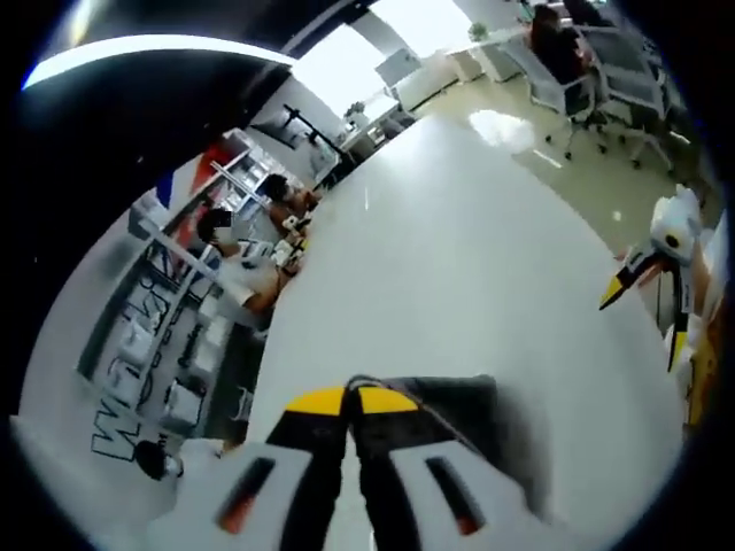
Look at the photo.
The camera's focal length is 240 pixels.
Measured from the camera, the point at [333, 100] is 461 cm away.
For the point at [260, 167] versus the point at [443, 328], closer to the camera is the point at [443, 328].
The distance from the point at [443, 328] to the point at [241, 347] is 230 cm.
